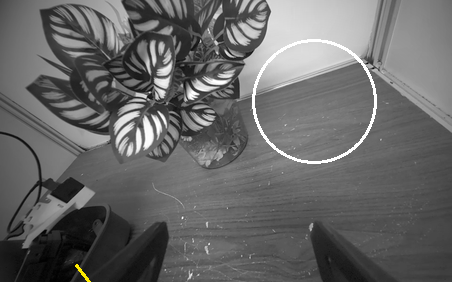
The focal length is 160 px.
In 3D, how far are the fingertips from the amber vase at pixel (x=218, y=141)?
~0.23 metres
